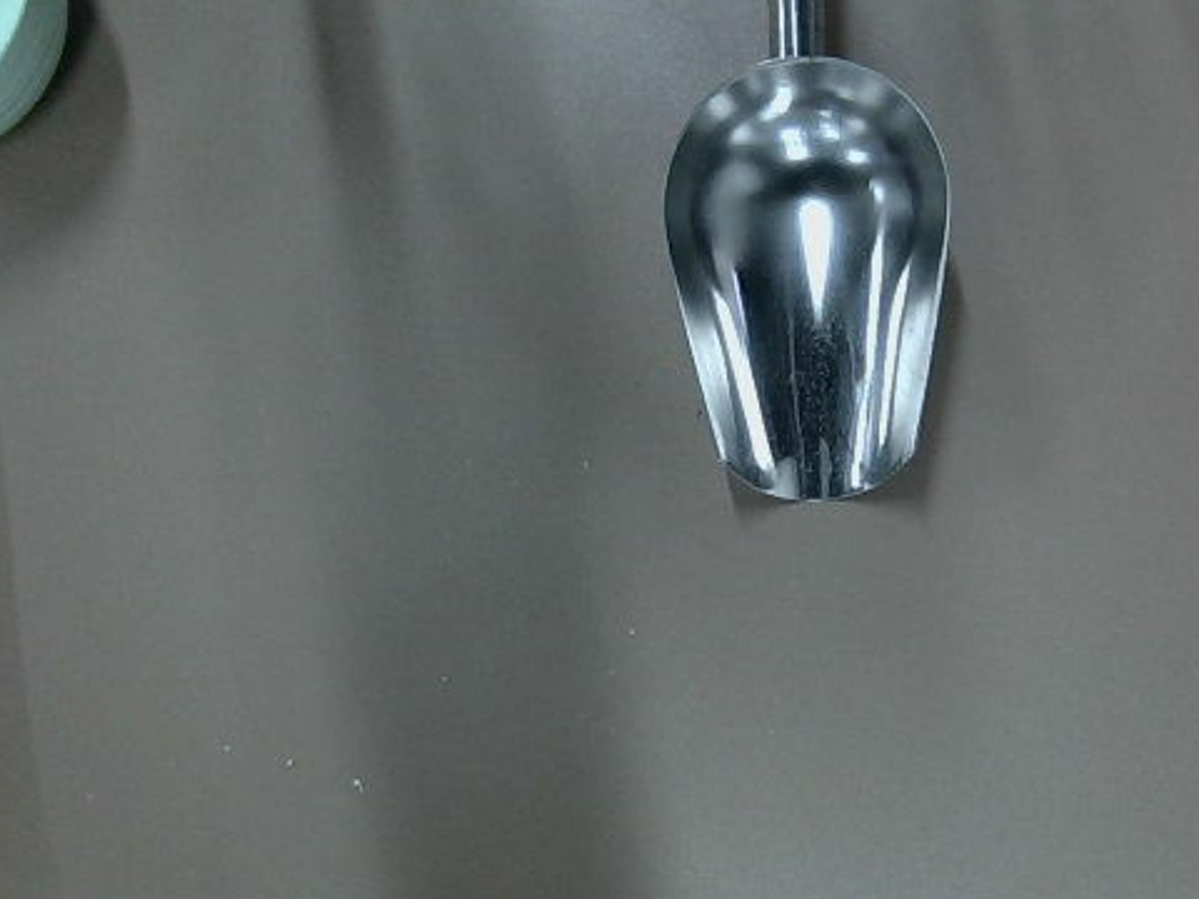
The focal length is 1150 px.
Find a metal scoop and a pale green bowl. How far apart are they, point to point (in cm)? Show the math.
Metal scoop: at (810, 193), depth ~ 39.1 cm
Pale green bowl: at (16, 58), depth ~ 41.1 cm
Gap in the image plane ~ 28.8 cm
Depth gap = 41.1 - 39.1 = 2.0 cm
Total distance = sqrt(gap in the image plane**2 + depth gap**2) = sqrt(28.8**2 + 2.0**2) = 28.9 cm
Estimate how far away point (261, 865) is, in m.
0.421
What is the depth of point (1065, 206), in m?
0.420
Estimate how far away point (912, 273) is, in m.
0.391
